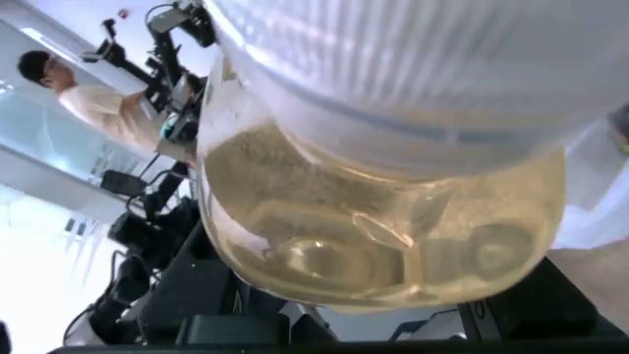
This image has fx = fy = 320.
(1) Figure out whether point x=167, y=217 or point x=602, y=243 is nearer the camera.
Solution: point x=602, y=243
(2) am i right that point x=72, y=195 is further from camera than point x=60, y=87
Solution: yes
(3) Is point x=122, y=128 or point x=592, y=246 the nearer one?
Solution: point x=592, y=246
(4) How far into the scene is point x=125, y=281, counting from the camera? (in mm) Number only.
Solution: 547
